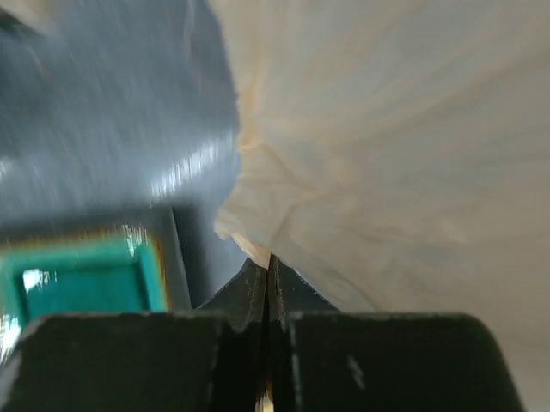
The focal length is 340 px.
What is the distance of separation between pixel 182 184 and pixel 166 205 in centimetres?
2.3

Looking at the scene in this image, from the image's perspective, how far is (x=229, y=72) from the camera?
0.26 metres

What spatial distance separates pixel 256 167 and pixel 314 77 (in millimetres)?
76

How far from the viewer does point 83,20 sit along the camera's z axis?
27.5cm

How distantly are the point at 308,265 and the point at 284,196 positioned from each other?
53 millimetres

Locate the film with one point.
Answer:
[387, 154]

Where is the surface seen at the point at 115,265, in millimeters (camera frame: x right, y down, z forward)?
(-128, 48, 272)

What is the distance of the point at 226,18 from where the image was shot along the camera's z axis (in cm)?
25.4

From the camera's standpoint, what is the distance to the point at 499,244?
226 mm

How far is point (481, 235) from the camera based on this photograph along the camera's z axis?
0.748 ft

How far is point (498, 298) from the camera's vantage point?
0.744 ft

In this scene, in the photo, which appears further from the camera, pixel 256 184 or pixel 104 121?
pixel 104 121

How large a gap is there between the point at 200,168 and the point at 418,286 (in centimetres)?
18.5

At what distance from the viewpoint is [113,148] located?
0.913 feet

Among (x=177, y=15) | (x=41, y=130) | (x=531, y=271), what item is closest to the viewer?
(x=531, y=271)

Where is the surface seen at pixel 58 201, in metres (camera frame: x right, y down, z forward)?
(-0.188, -0.005, 0.290)

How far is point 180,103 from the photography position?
0.872 feet

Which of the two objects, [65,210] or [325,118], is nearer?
[325,118]
